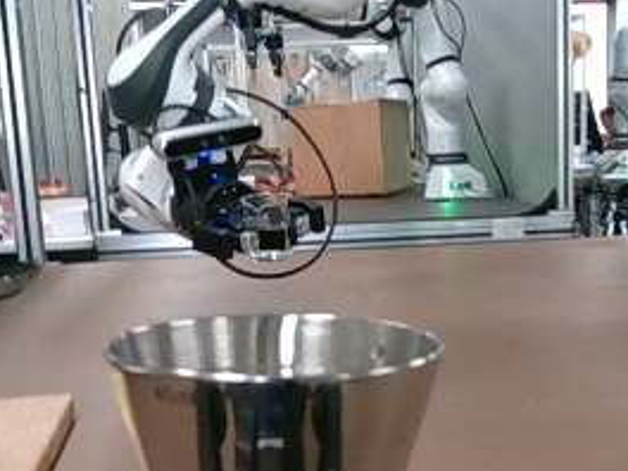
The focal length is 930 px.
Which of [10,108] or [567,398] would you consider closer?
[567,398]

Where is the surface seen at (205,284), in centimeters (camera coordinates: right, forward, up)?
(-16.4, 140.6, -7.6)

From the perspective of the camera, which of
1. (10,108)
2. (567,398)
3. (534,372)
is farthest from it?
(10,108)

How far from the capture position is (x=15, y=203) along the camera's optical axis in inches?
66.84

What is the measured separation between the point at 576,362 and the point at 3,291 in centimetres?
94.6

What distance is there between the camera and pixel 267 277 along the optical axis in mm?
1436

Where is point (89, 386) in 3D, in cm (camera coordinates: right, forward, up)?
(-19.6, 79.8, -13.2)

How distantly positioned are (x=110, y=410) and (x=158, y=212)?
294mm

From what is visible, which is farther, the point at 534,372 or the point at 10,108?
the point at 10,108

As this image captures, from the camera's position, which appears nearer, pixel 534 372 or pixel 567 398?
pixel 567 398

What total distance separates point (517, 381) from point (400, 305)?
0.40 m

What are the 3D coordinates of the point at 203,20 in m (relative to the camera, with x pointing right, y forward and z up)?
(-0.119, 1.031, 0.229)

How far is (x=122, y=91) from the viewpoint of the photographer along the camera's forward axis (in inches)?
39.00

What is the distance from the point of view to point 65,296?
133.5 centimetres

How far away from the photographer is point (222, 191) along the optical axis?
0.94 meters

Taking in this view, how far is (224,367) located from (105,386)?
0.68 m

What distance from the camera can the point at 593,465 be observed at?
532mm

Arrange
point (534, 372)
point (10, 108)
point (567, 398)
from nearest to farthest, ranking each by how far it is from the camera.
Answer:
point (567, 398), point (534, 372), point (10, 108)

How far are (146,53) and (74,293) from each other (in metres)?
0.49

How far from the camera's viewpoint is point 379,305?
3.703 ft

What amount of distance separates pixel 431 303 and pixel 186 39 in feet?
1.37

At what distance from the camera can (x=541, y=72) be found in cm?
257.7

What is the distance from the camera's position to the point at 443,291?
1210 mm
